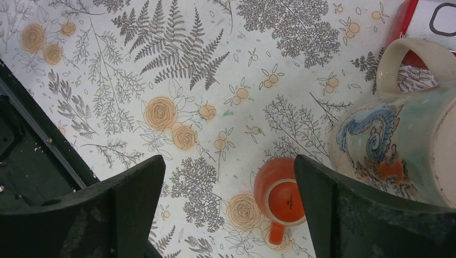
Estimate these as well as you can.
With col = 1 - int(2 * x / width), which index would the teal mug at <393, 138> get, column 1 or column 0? column 0
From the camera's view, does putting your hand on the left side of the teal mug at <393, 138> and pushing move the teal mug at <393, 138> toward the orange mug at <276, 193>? no
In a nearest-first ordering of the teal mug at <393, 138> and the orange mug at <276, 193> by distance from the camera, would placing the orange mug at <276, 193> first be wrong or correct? wrong
